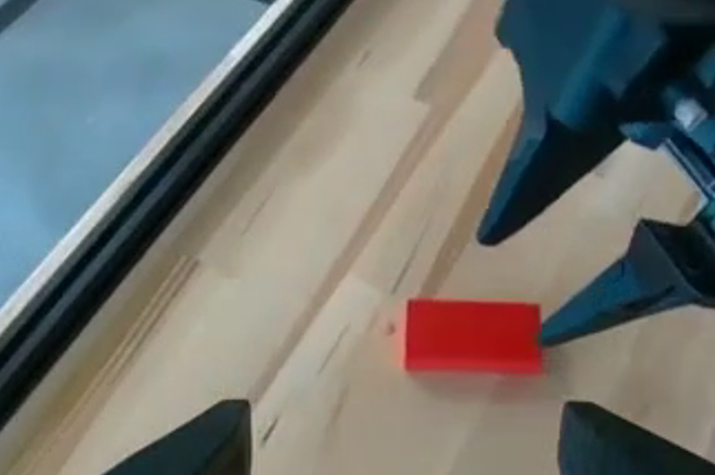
The TCP must translate sideways to align with the red block, by 1.6 inches to the right.
The approach-axis offset between the TCP and the red block is 7.9 inches.
